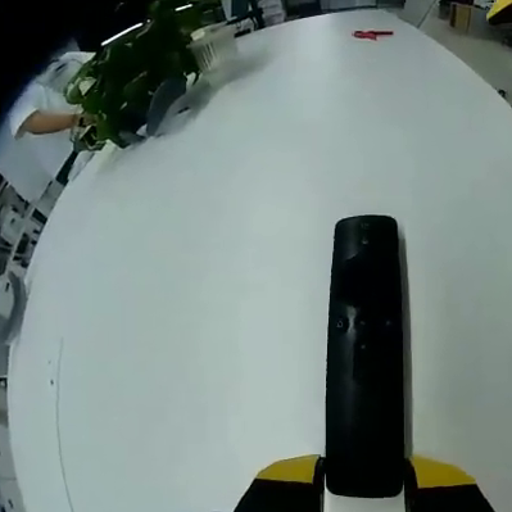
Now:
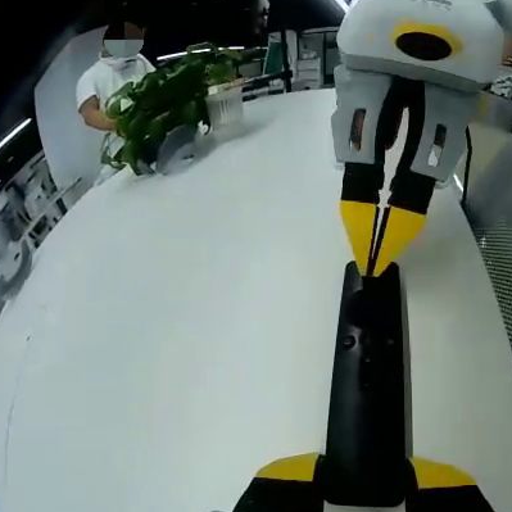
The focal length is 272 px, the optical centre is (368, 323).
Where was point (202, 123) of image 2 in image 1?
[187, 74]
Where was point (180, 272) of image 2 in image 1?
[252, 247]
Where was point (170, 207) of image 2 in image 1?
[187, 167]
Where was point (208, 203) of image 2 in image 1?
[244, 151]
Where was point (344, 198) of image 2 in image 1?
moved
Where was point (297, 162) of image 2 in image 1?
[339, 91]
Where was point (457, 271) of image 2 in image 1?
out of view
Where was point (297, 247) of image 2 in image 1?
[410, 197]
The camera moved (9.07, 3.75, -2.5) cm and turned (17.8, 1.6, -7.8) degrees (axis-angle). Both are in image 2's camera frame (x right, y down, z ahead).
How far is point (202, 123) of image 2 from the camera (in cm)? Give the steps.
In image 1: (187, 74)
Lens distortion: too large to triangulate
Depth ≈ 40.4 cm
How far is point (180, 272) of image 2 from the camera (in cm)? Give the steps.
In image 1: (252, 247)
Lens distortion: too large to triangulate
Depth ≈ 19.9 cm
